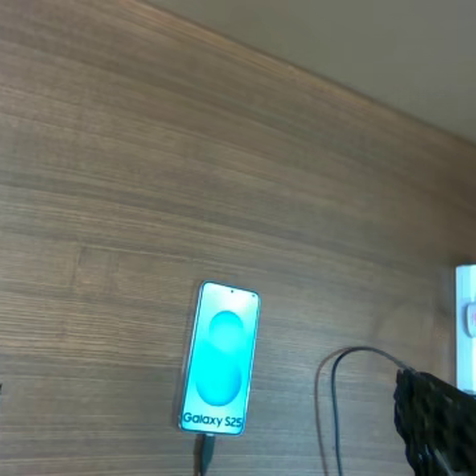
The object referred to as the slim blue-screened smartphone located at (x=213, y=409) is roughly 14.4cm long.
